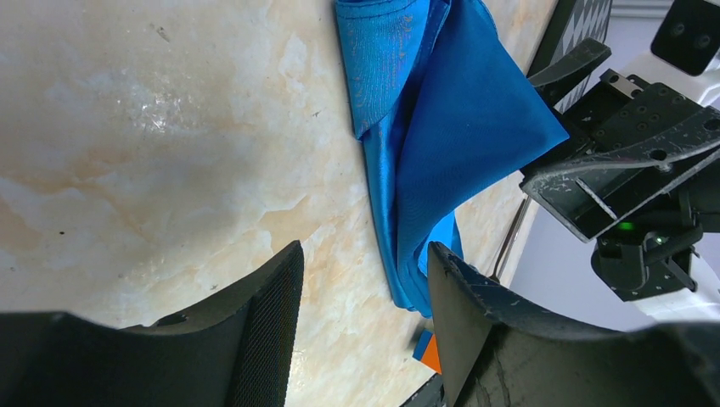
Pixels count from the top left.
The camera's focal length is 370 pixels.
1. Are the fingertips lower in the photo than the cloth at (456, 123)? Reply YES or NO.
YES
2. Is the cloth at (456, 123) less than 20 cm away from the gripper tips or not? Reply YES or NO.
YES
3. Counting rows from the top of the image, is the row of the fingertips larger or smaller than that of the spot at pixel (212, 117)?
larger
